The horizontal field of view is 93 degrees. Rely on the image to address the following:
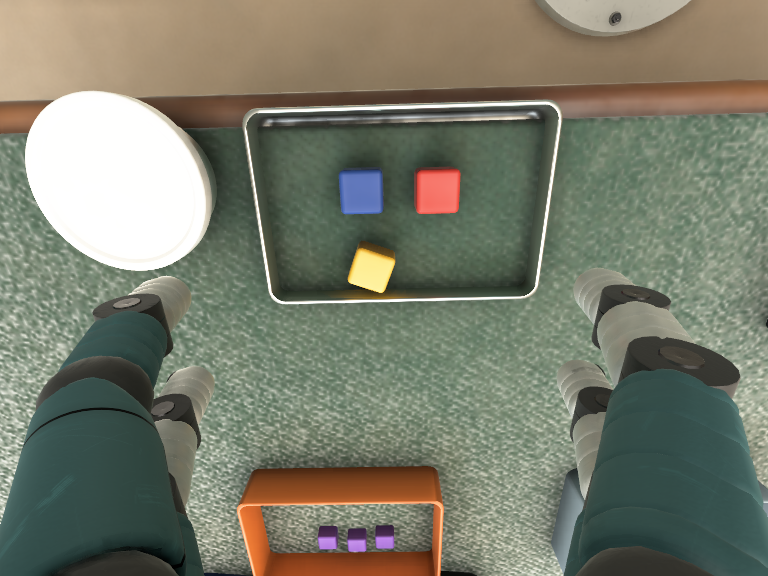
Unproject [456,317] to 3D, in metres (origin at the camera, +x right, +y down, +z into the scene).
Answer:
(0.053, 0.022, 0.270)

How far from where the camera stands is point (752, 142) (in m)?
0.224

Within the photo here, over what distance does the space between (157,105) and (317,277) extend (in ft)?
0.475

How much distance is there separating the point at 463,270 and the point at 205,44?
0.926 m

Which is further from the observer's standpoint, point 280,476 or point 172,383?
point 280,476

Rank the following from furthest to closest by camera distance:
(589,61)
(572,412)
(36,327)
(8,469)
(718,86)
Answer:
(589,61), (8,469), (36,327), (718,86), (572,412)

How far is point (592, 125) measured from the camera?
0.724 feet

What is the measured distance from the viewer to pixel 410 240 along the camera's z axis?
24.8 centimetres

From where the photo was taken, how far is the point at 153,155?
19.3 cm

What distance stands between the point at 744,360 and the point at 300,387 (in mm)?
347

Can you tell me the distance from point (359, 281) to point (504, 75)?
85.2 centimetres

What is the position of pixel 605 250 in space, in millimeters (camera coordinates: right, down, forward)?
(151, -26, 251)

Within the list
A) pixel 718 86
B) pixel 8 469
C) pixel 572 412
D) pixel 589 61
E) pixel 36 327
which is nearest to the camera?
pixel 572 412

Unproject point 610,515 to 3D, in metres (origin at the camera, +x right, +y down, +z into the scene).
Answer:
(0.028, 0.028, 0.045)

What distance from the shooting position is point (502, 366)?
0.287m

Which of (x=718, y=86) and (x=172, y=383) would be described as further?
(x=718, y=86)

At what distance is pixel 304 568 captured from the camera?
14.16 inches

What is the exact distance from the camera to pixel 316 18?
82.2 cm

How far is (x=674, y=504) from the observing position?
4.3cm

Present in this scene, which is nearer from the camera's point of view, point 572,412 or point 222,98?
point 572,412

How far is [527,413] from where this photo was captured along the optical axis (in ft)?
0.998

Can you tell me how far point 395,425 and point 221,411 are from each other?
0.145 m

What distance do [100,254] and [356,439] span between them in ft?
0.754
